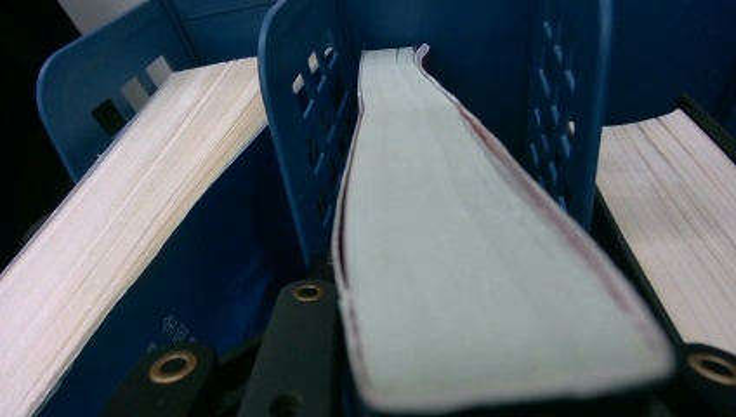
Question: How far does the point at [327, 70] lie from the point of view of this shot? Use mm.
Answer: Looks like 147 mm.

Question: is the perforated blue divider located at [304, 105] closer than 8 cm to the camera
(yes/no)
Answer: no

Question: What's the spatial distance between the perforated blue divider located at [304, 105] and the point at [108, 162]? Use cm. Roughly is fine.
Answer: Estimated: 7 cm.

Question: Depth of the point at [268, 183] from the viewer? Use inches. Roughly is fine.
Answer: Somewhere near 5 in.

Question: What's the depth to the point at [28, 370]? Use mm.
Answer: 72 mm or so.

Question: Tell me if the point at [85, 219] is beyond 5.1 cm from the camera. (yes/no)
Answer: yes

